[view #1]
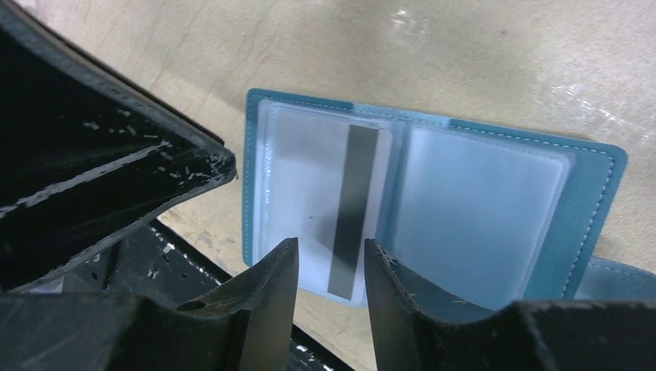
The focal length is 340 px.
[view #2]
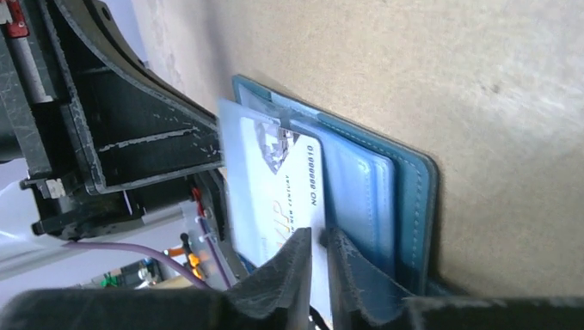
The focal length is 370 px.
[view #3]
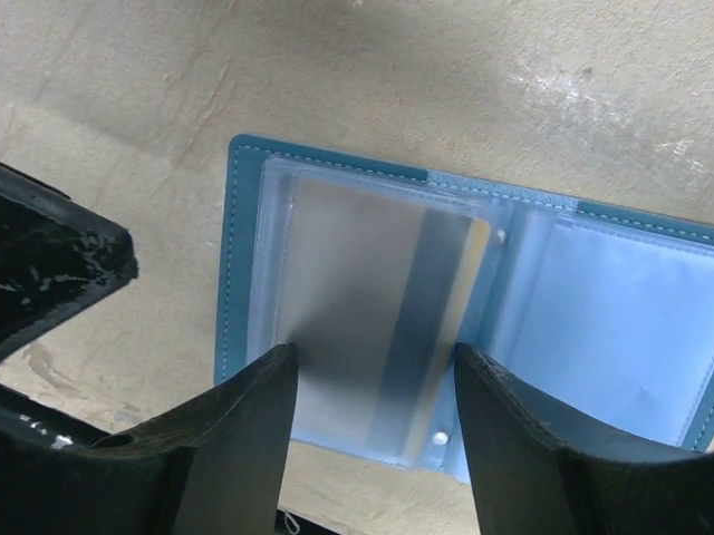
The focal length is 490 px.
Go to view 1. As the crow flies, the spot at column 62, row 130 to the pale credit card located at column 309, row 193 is 3.9 inches.
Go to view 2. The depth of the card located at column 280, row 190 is 6.5 inches.
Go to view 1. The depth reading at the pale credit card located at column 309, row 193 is 6.4 inches.
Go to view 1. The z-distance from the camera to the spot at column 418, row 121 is 5.5 inches.
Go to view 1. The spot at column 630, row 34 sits 4.4 inches from the camera.
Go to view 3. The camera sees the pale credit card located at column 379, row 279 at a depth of 5.7 inches.
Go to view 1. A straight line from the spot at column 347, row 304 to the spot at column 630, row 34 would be 6.1 inches long.
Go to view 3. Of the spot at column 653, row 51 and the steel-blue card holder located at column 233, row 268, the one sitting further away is the steel-blue card holder located at column 233, row 268.
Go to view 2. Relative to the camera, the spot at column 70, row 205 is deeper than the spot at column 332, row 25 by 9.9 inches.
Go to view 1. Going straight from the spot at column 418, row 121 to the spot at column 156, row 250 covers 7.7 inches.
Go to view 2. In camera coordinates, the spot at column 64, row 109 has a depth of 7.5 inches.
